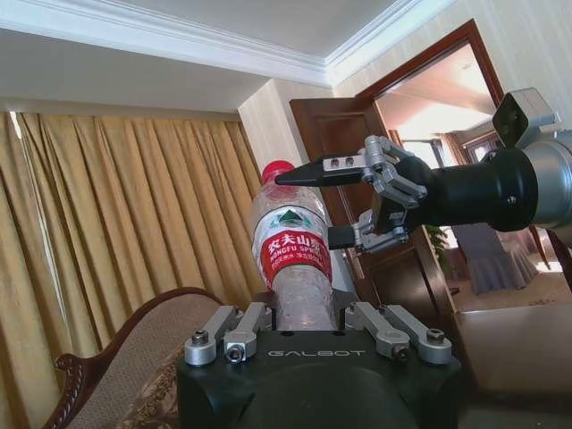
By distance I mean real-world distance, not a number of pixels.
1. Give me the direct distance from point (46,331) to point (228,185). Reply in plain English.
From point (46,331) to point (228,185) it is 165.1 cm.
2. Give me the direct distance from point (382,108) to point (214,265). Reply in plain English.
From point (382,108) to point (214,265) it is 178.0 cm.
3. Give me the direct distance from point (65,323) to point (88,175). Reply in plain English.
From point (65,323) to point (88,175) it is 91.7 cm.
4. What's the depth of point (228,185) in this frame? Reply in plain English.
The camera is separated from point (228,185) by 300.6 cm.
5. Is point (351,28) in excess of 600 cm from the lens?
No
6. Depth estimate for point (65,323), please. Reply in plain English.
Point (65,323) lies at roughly 189.5 cm from the camera.
